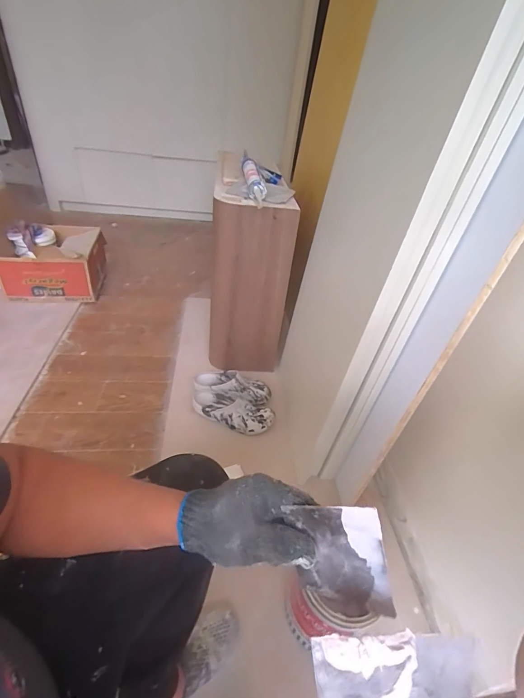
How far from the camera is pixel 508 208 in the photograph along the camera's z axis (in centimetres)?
56.9

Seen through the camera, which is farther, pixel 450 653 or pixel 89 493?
pixel 89 493

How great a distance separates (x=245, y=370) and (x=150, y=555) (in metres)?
0.929

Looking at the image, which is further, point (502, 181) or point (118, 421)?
point (118, 421)

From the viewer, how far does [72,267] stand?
1.497m

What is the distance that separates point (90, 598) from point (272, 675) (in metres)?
0.492

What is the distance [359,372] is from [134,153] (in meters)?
2.442

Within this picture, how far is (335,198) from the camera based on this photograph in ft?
3.245

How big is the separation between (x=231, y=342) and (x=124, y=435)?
47.3 cm

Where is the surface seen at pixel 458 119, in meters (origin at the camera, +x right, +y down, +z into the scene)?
(0.261, -0.305, 0.464)

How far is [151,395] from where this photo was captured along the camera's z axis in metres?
1.228

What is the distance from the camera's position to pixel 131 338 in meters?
1.485

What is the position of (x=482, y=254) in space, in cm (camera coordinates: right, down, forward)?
(38.7, -16.6, 61.3)

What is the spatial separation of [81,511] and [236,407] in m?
0.743

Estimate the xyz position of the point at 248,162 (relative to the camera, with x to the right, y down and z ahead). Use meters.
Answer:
(-0.044, -0.593, 1.110)

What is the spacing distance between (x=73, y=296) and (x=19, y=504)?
145.6cm

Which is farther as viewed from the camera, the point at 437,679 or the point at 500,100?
the point at 500,100

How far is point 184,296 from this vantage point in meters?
1.793

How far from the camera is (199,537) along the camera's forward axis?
33.1 cm

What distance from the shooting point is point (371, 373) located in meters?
0.780

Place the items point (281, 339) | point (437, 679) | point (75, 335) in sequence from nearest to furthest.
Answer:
point (437, 679)
point (281, 339)
point (75, 335)

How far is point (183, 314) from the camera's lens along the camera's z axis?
1643mm

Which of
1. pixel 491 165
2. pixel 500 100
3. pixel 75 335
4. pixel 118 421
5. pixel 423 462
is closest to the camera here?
pixel 500 100
